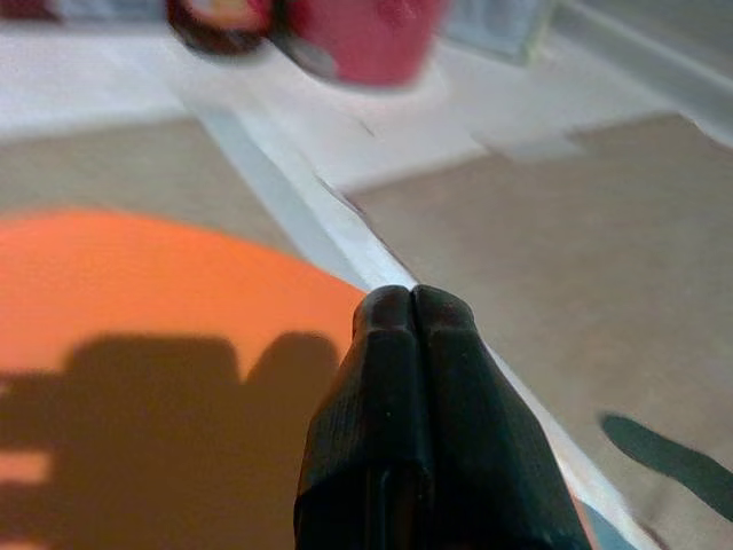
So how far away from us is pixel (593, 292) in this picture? It's roughly 217 mm from the lens.
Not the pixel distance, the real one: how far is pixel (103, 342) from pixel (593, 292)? The distance is about 205 mm.
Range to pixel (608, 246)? 243 mm from the camera.
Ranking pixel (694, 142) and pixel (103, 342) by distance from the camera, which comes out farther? Looks like pixel (694, 142).
